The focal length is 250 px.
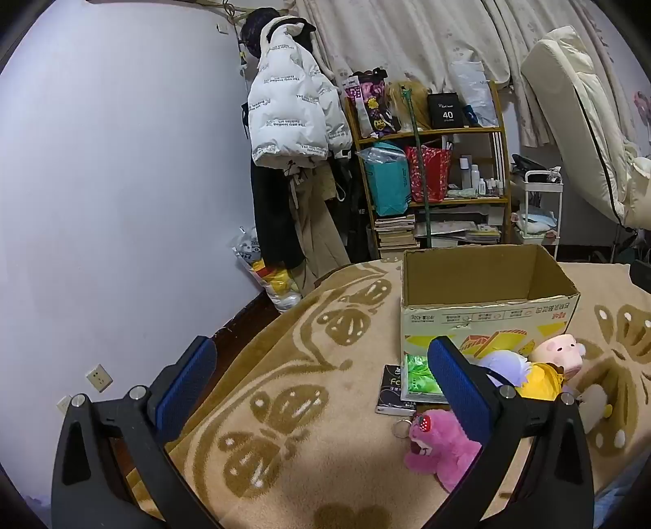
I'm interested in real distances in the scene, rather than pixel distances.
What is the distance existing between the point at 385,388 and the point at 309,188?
964 mm

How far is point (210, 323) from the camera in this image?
109.1 centimetres

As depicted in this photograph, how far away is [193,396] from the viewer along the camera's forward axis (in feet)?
0.25

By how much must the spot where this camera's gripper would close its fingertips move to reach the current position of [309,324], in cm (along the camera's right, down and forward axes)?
(-2.5, 7.9, 35.1)

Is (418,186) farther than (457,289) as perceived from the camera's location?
Yes

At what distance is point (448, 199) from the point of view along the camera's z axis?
1.01m

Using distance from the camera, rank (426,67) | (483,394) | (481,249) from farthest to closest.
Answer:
(426,67) > (481,249) > (483,394)

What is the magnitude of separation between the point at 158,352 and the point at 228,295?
45.5 cm

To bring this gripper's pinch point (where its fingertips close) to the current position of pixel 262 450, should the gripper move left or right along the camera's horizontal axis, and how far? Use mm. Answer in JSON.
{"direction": "left", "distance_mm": 75}

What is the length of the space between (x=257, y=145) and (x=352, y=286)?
1.808ft

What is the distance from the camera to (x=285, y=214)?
3.473 feet

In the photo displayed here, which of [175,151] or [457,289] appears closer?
[457,289]

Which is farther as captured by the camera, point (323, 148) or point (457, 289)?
point (323, 148)

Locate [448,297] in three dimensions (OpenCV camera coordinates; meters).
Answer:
(0.214, 0.053, 0.388)

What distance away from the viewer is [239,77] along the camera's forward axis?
1.11 meters

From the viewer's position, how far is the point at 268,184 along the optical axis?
1019 millimetres

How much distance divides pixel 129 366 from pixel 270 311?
82.5 cm

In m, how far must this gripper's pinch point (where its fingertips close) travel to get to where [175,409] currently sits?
0.08

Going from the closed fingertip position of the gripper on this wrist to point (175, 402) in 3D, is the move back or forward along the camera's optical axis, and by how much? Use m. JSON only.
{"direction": "back", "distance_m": 0.067}

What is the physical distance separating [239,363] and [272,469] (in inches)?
11.97

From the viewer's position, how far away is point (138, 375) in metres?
0.74

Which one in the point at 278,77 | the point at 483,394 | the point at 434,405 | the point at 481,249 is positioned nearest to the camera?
the point at 483,394

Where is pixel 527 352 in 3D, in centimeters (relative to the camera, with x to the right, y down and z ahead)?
(27.6, 11.6, 23.8)

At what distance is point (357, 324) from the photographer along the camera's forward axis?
0.44 meters

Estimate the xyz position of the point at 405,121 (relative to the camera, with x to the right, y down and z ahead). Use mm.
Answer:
(374, -653, 958)

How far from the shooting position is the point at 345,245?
123.2 centimetres

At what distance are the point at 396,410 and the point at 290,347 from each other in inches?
9.28
